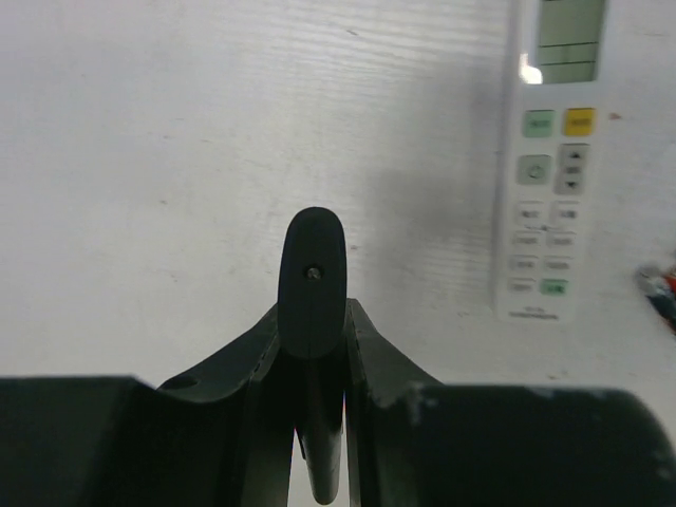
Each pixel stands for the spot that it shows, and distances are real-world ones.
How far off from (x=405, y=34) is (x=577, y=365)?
7.19 inches

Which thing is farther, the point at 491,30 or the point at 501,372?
the point at 501,372

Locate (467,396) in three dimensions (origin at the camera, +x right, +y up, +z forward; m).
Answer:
(0.011, -0.011, 0.034)

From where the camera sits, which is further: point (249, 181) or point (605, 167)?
point (249, 181)

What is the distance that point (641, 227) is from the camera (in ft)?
0.598

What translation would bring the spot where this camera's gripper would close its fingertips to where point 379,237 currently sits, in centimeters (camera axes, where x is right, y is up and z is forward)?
(2.7, 2.8, 6.2)

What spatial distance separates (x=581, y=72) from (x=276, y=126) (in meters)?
0.130

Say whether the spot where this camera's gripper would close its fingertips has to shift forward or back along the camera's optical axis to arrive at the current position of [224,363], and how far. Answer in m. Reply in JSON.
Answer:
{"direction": "back", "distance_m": 0.064}

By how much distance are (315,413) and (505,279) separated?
122 millimetres

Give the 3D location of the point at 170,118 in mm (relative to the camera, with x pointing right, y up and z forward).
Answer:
(-85, 72, 213)

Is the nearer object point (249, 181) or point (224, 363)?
point (224, 363)

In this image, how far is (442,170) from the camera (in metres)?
0.193

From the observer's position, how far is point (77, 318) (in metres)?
0.281

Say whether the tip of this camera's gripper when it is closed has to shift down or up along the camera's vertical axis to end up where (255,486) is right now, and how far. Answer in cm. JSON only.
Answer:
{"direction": "down", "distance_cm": 2.1}

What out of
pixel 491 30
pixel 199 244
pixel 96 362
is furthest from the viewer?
pixel 96 362

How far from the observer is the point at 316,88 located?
0.629ft

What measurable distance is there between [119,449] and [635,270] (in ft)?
0.726

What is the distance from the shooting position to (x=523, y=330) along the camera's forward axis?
0.212m

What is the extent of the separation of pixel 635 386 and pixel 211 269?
0.235m

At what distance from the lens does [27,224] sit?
0.260 m

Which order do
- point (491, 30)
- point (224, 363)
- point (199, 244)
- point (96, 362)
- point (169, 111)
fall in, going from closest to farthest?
point (224, 363), point (491, 30), point (169, 111), point (199, 244), point (96, 362)

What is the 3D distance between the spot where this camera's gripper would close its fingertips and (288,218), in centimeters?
8.2

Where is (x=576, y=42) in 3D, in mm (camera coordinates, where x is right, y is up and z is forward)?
(87, 78, 148)

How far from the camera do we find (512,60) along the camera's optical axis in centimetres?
16.0

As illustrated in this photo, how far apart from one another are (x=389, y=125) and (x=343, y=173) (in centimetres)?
3.1

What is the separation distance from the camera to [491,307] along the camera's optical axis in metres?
0.212

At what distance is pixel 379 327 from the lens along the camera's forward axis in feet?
0.757
